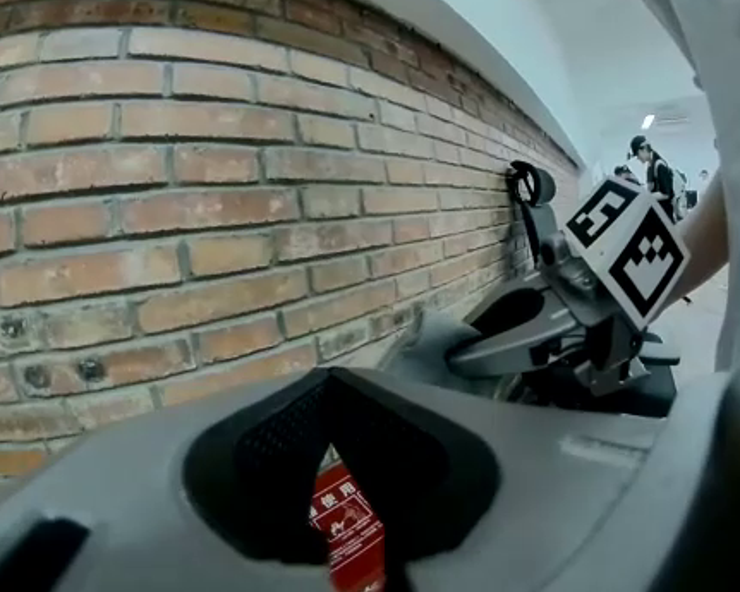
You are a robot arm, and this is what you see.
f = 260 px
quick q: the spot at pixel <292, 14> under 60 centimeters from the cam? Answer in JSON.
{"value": true}

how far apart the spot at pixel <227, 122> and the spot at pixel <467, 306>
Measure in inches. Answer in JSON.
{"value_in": 28.5}

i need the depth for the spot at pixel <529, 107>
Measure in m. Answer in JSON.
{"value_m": 0.880}

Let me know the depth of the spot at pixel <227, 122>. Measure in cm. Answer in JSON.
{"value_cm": 25.3}

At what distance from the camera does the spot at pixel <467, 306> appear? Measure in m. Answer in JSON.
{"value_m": 0.749}

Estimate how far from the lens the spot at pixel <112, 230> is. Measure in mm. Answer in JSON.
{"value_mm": 194}

